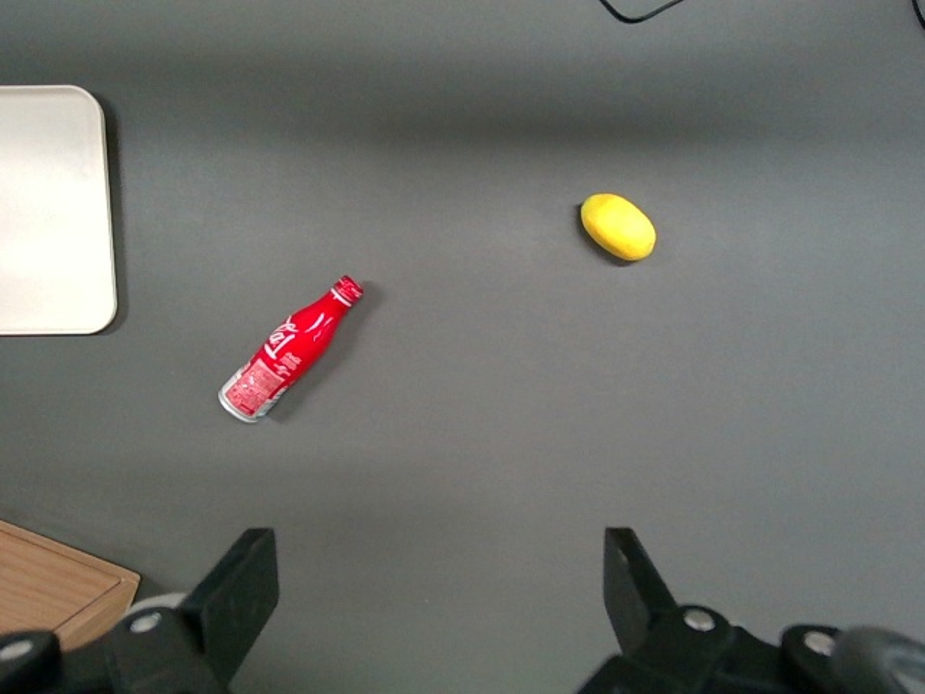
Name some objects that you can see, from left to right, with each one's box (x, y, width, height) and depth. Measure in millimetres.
1. red Coca-Cola bottle: [218, 276, 145, 148]; 546 mm
2. yellow lemon: [581, 194, 75, 68]; 538 mm

